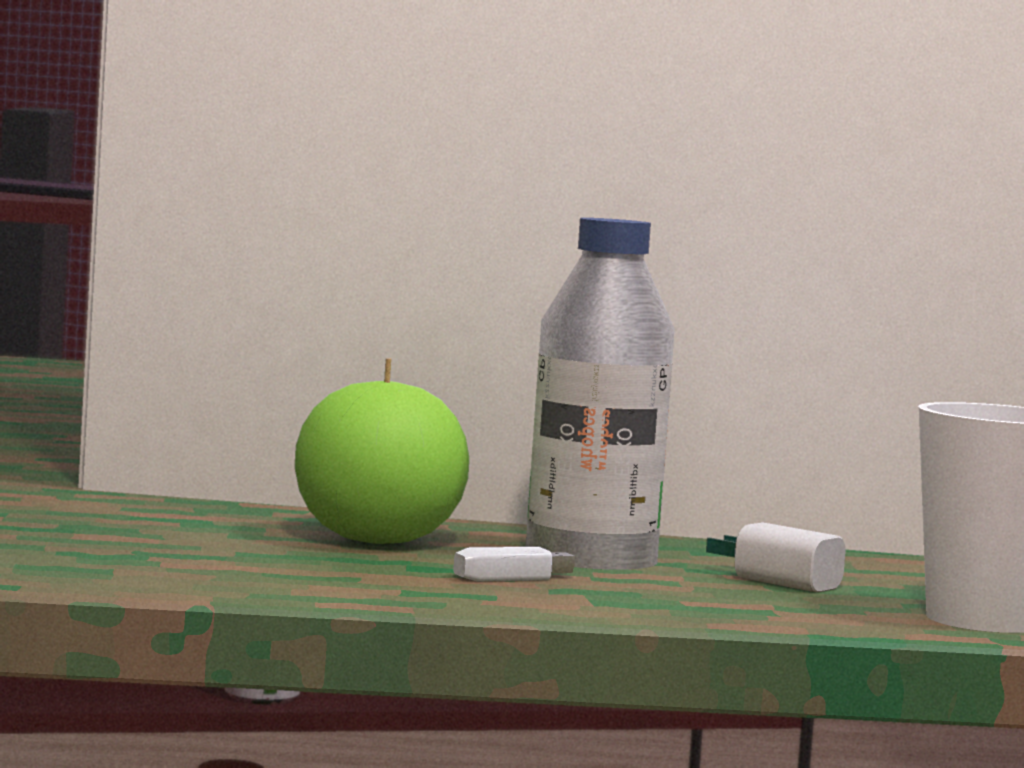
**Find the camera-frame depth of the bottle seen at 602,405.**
1.12 m.

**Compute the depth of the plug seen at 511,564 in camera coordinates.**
1.08 m.

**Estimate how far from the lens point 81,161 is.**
5.62 m.

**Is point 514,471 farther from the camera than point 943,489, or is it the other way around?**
Point 514,471.

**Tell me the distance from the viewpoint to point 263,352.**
1.23 m.

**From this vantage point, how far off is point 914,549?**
1.22 m.

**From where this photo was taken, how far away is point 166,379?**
1.24 m.

